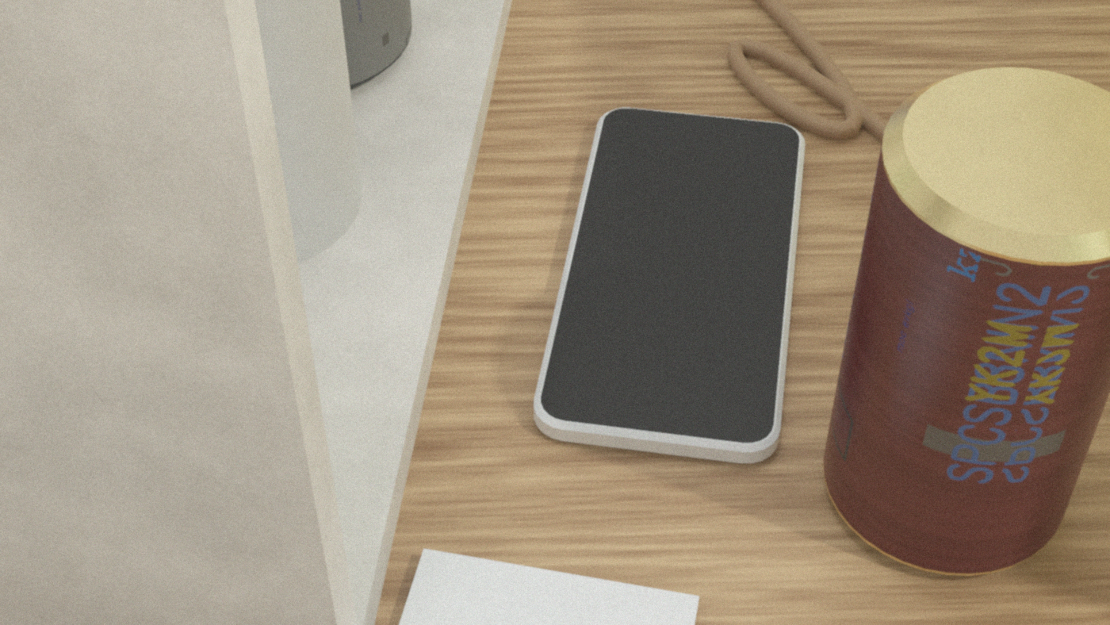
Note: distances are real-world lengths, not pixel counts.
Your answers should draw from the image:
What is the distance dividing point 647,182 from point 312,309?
4.71 inches

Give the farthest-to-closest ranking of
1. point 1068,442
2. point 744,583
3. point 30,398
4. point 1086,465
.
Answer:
point 1086,465, point 744,583, point 1068,442, point 30,398

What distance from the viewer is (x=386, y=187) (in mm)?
512

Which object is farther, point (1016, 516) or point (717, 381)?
point (717, 381)

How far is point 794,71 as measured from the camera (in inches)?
22.41

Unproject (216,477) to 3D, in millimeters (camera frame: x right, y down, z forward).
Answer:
(-69, 34, 328)

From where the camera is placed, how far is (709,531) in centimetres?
43.4

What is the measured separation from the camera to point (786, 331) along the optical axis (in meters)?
0.476

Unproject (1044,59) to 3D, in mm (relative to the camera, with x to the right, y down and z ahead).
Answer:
(177, -92, 580)

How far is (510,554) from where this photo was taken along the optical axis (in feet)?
1.407

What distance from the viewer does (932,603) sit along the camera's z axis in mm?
418

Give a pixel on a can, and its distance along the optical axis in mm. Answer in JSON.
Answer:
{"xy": [977, 322], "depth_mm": 354}

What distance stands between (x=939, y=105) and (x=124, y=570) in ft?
0.695

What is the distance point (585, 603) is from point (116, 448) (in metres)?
0.139

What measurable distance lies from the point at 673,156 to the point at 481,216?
6.7 cm

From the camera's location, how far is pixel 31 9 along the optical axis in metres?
0.247

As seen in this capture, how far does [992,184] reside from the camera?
348 mm
